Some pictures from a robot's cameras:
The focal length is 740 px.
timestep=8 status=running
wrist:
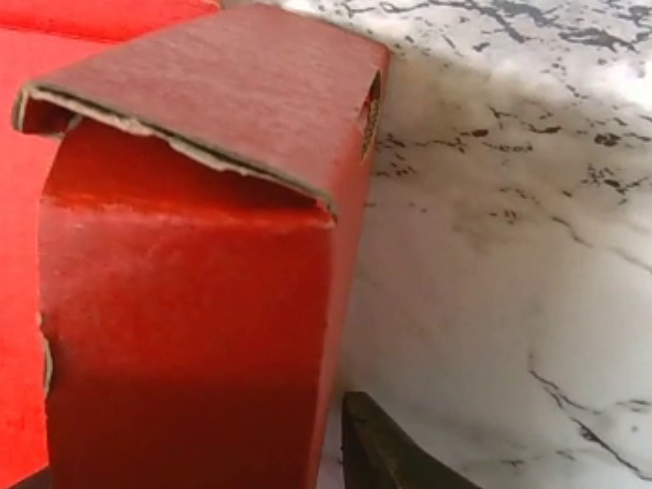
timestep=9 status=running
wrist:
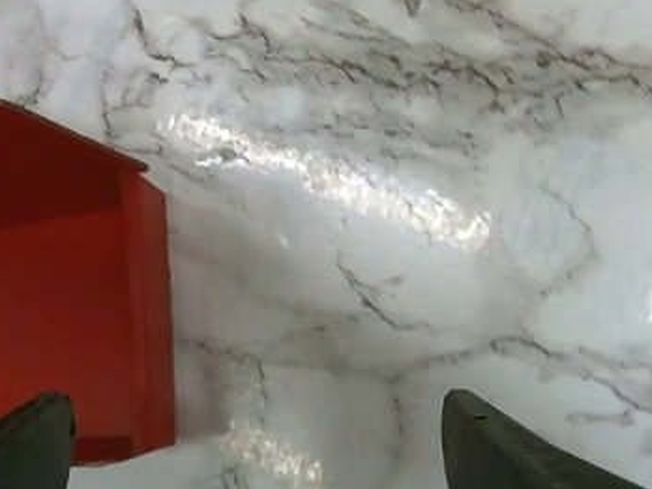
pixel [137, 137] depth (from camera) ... 24.3 cm
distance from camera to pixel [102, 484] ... 23.0 cm
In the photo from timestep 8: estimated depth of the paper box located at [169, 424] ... 6.7 cm
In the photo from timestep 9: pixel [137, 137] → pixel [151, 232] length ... 3.8 cm
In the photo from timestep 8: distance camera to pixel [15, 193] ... 14.4 cm
